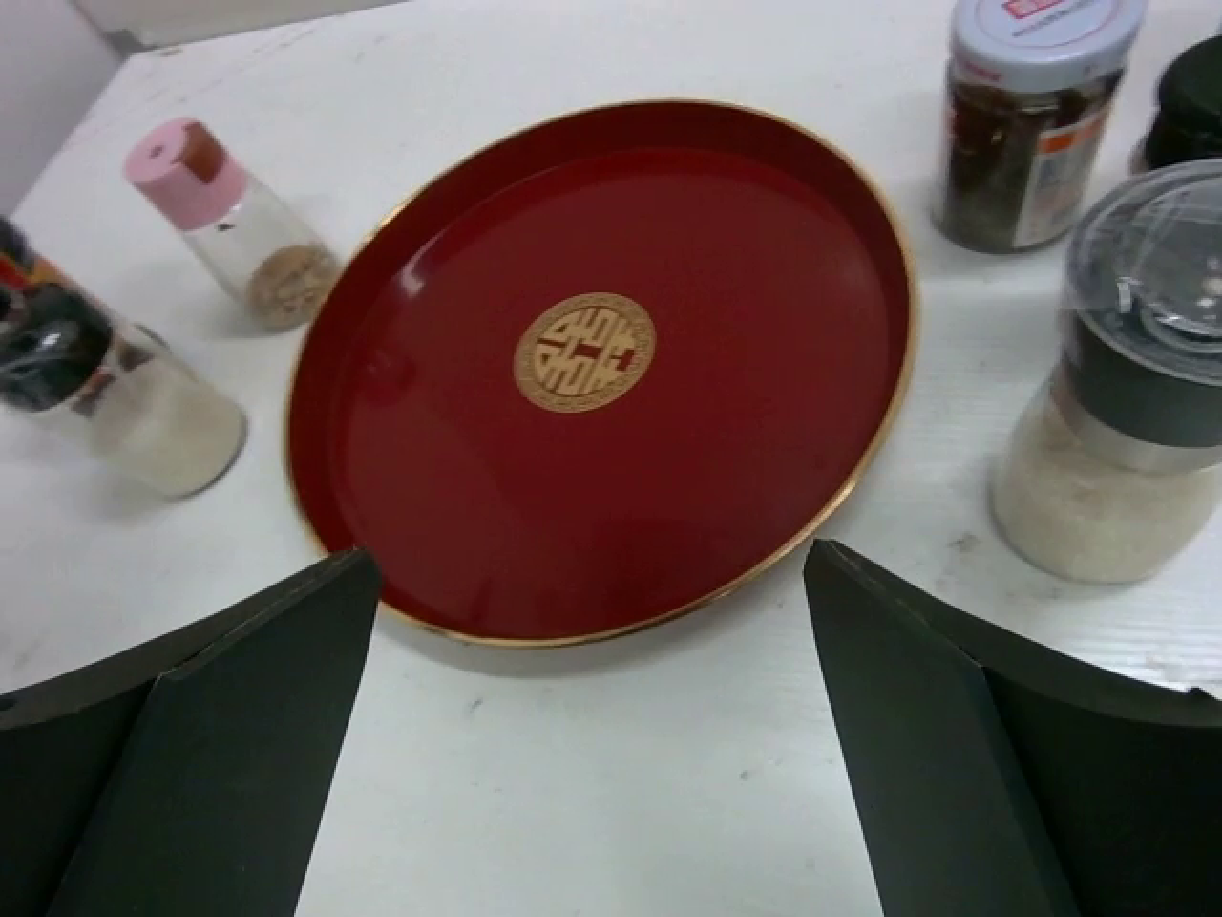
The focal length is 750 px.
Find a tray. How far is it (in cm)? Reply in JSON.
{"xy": [726, 287], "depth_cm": 36.0}
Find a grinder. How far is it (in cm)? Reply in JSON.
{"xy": [1127, 383], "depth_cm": 16.6}
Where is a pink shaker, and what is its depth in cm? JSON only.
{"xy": [230, 226], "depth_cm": 38.8}
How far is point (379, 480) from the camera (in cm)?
36.5
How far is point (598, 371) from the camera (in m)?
0.358
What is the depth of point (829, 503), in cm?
26.8
